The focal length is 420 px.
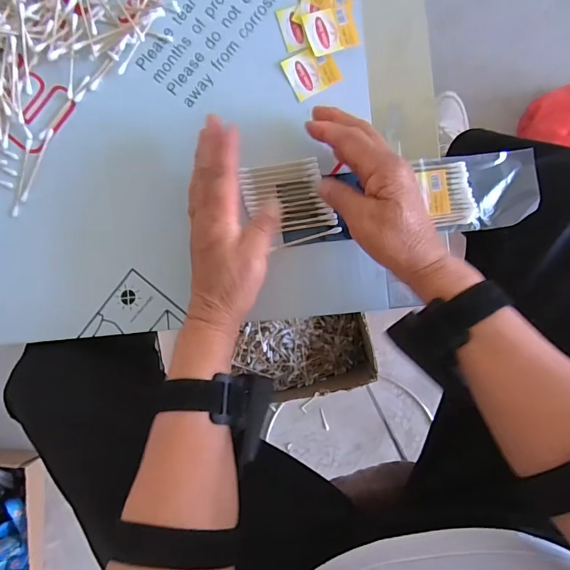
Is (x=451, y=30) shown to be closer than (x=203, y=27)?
No

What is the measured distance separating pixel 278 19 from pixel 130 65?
14.1cm

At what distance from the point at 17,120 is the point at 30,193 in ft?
0.218

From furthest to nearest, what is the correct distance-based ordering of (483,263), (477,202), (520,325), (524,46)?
(524,46) > (483,263) > (477,202) > (520,325)

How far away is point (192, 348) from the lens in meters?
0.300

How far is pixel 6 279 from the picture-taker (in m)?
0.397

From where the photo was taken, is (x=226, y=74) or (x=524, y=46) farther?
(x=524, y=46)

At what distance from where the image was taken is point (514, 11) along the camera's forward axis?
85.1 cm

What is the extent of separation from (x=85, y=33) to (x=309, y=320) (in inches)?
20.61

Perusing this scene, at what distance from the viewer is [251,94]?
1.243 feet

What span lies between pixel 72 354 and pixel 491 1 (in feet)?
3.362

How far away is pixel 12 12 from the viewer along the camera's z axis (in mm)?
371

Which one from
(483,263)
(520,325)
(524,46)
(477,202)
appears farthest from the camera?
(524,46)

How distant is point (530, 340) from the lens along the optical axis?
26.5 cm

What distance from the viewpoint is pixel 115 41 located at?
378 mm

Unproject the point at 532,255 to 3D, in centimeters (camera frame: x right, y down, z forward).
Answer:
(21.5, -2.6, 36.1)

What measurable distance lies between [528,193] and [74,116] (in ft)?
1.351

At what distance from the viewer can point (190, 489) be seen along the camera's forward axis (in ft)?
0.857

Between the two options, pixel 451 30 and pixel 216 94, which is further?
pixel 451 30

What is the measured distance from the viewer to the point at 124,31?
1.244ft

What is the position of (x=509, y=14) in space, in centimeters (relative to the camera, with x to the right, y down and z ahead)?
(46.0, -55.3, 85.3)

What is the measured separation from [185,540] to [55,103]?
458mm

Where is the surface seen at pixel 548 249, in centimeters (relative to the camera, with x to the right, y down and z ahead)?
(22.1, -3.0, 35.0)
